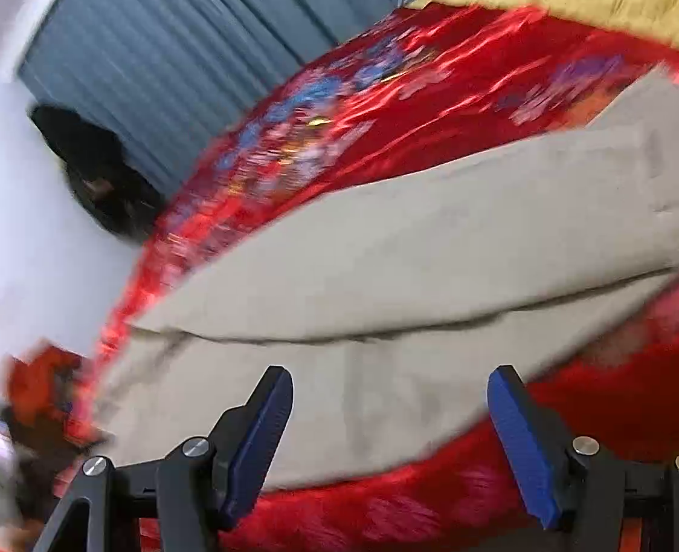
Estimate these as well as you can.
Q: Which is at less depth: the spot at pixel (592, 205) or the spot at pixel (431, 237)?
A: the spot at pixel (592, 205)
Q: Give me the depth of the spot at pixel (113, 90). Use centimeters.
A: 216.9 cm
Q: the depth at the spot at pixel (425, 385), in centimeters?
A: 16.1 cm
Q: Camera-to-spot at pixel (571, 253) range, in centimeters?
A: 16.1 cm
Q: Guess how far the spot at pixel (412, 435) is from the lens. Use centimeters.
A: 15.1 cm
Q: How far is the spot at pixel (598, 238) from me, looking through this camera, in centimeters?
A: 15.4 cm
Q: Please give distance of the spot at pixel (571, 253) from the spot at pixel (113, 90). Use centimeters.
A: 305.0 cm
